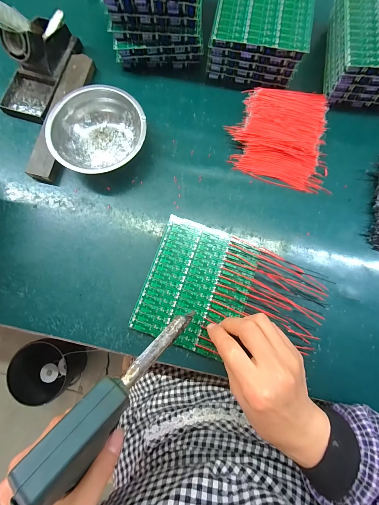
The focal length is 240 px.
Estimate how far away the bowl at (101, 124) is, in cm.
32.9
